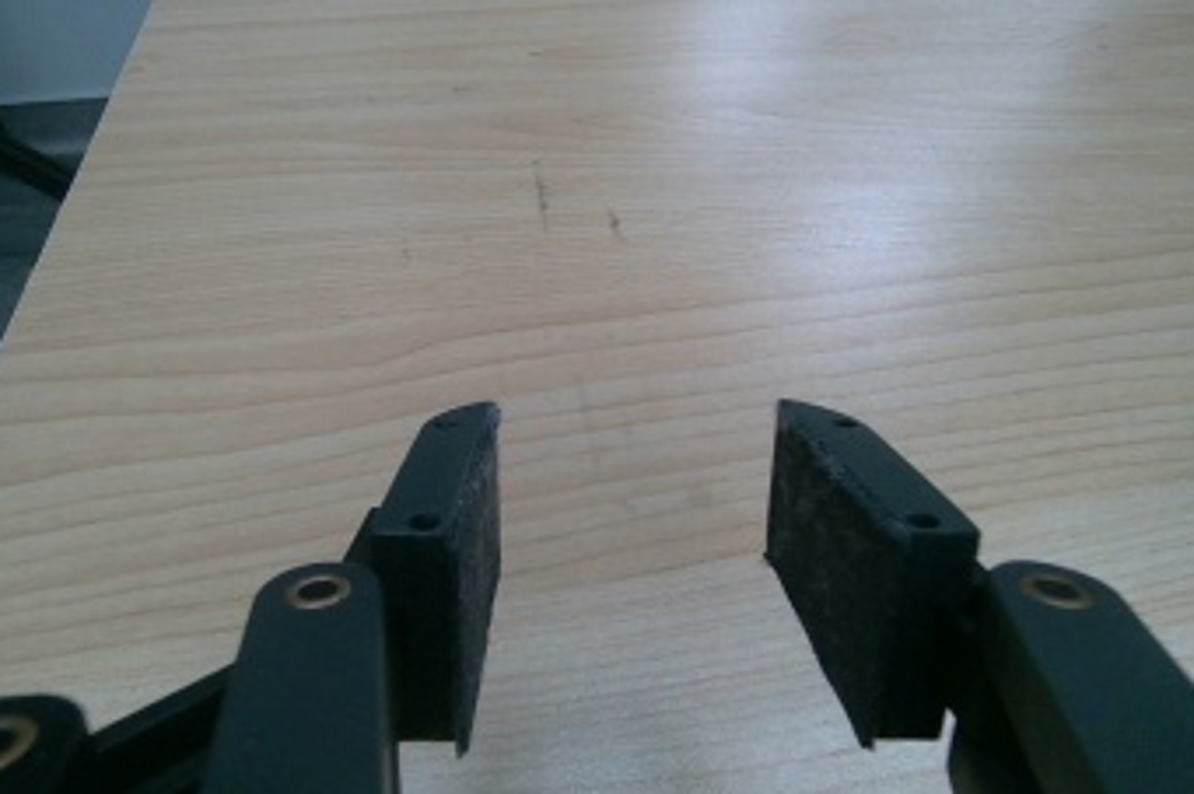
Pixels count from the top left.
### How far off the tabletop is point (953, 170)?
0.0 cm

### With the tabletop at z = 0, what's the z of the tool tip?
5.1 cm

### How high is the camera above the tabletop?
14.3 cm

